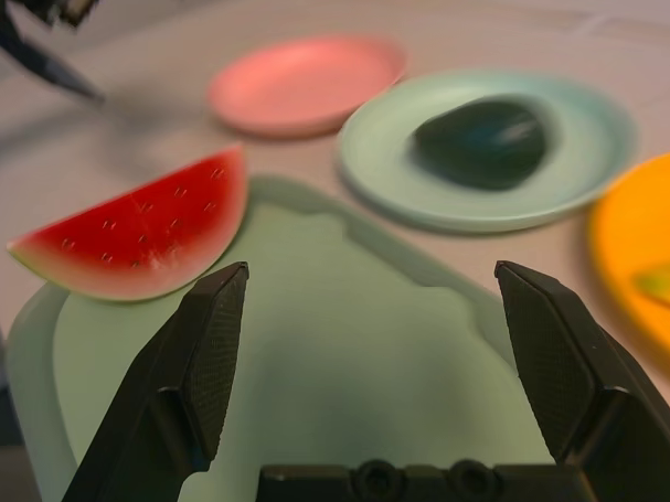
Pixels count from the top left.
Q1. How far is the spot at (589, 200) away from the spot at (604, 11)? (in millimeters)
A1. The distance is about 339 millimetres.

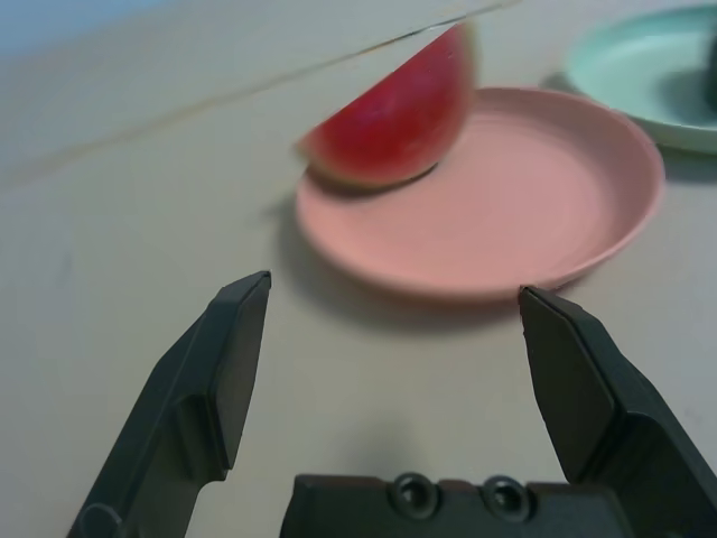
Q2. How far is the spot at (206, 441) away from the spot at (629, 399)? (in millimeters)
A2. The distance is about 79 millimetres.

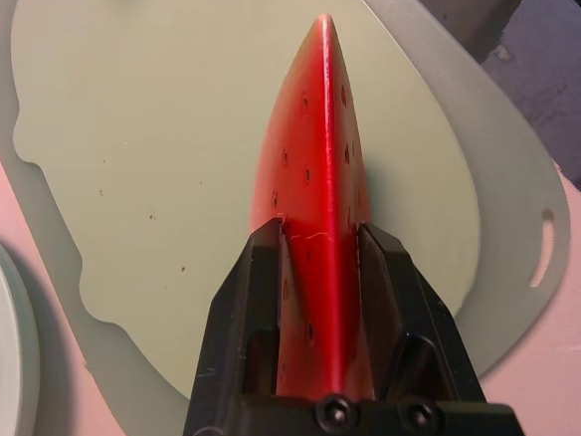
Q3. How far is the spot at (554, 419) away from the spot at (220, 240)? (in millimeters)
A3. The distance is about 137 millimetres.

